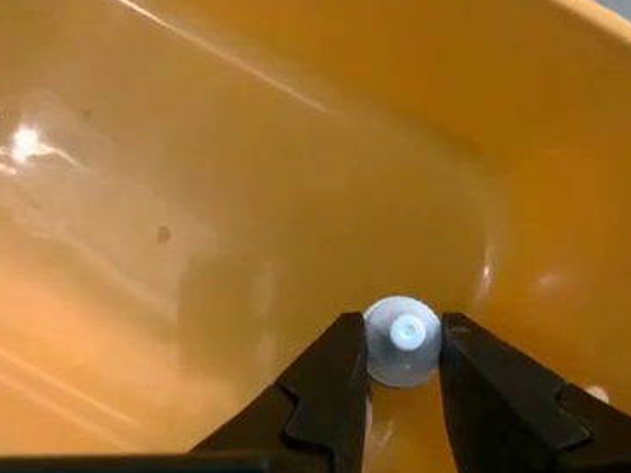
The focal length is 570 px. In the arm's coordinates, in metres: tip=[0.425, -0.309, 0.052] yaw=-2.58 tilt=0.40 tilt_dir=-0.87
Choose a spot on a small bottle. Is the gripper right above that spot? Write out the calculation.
Small bottle: at (400, 338)
Going straight down, the gripper lands at: (407, 333)
Gap right in the image ≈ -0.002 m
Gap up in the image ≈ 0.000 m
Image right, in the arm's axes = (cos(yaw), sin(yaw)) = (cos(-2.58), sin(-2.58)) = (-0.846, -0.533)
Image up, in the arm's axes = (-sin(yaw), cos(yaw)) = (0.533, -0.846)
Move = gap right × image right + gap up × image up = -0.002 × (-0.846, -0.533) + 0.000 × (0.533, -0.846) = (0.002, 0.001) m
Target = tip + move = (0.425, -0.309) + (0.002, 0.001) = (0.427, -0.308) m
Distance to move = √(0.002² + 0.001²) = 0.002 m
Lined up (within 0.02 m)? 0.002 < 0.02, so yes
